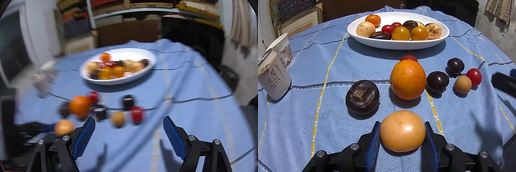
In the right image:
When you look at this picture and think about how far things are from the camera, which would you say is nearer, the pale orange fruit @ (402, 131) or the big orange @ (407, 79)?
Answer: Should be the pale orange fruit.
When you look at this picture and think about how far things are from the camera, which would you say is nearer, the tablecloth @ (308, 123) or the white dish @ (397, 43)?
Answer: Should be the tablecloth.
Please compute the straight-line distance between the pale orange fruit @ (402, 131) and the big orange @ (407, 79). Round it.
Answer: Looks like 5 cm.
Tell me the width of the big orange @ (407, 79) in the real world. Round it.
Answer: Somewhere near 4 cm.
